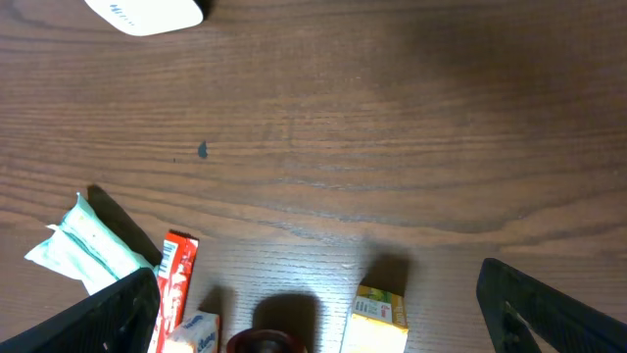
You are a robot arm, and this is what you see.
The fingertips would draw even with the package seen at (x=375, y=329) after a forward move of 8 cm.
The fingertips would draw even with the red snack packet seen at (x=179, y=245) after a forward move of 17 cm.
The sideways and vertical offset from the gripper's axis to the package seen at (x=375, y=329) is 4 cm to the right and 11 cm down.
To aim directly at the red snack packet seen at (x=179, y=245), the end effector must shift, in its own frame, down.
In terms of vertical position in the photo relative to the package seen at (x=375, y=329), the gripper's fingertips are further up.
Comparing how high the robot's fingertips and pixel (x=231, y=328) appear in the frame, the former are higher.
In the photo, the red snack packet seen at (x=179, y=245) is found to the left of the gripper.
